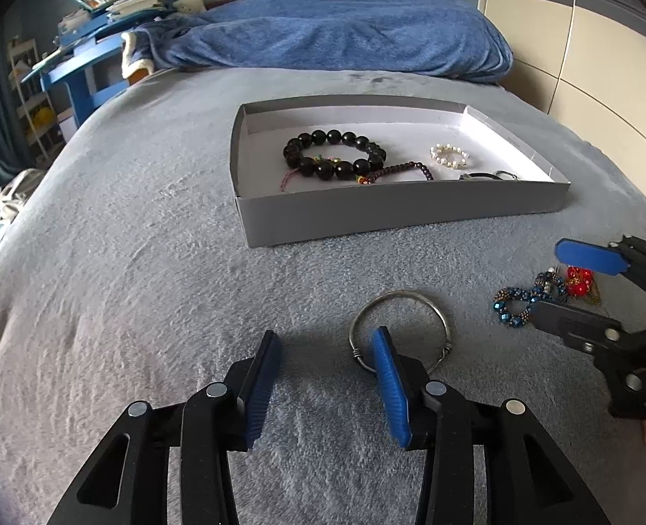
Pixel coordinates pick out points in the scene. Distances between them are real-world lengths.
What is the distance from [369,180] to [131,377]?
0.649 ft

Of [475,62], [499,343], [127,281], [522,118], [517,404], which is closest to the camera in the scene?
[517,404]

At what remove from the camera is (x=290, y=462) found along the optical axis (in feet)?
0.277

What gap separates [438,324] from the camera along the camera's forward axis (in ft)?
0.416

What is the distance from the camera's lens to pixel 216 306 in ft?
0.432

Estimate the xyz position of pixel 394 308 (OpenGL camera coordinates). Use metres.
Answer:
(0.036, -0.023, -0.133)

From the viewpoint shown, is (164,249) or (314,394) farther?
(164,249)

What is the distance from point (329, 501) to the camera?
0.242ft

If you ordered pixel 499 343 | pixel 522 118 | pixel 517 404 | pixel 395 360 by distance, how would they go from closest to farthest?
pixel 517 404 < pixel 395 360 < pixel 499 343 < pixel 522 118

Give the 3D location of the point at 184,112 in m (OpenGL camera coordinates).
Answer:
(-0.221, 0.241, -0.354)

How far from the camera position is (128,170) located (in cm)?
23.0

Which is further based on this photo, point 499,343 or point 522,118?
point 522,118

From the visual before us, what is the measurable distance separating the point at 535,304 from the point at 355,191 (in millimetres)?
113

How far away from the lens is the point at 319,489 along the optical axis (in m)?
0.077

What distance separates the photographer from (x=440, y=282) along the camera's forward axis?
14.4cm

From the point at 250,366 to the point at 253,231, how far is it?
7.8cm

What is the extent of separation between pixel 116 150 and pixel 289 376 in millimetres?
369

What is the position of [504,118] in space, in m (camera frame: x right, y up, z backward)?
(0.381, 0.308, -0.432)

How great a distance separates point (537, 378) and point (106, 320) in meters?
0.238

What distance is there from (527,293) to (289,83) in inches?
20.44

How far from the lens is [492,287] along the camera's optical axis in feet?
0.466

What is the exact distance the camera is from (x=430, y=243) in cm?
16.4

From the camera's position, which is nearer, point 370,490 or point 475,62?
point 370,490
